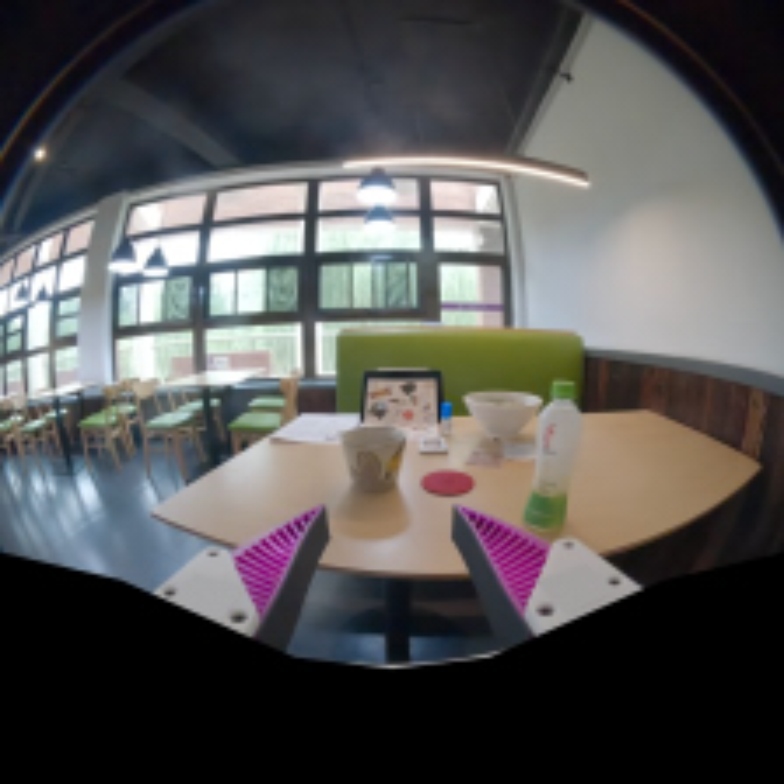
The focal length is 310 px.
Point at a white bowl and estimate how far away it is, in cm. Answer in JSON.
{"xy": [505, 414], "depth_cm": 64.3}
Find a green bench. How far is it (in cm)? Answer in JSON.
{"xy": [474, 355], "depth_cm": 145.9}
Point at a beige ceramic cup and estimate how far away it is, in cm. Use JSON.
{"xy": [376, 453], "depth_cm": 44.9}
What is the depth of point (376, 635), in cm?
84.6
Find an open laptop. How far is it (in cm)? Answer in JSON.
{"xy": [404, 400], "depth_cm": 91.4}
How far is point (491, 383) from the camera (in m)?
1.459
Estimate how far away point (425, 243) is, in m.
3.152
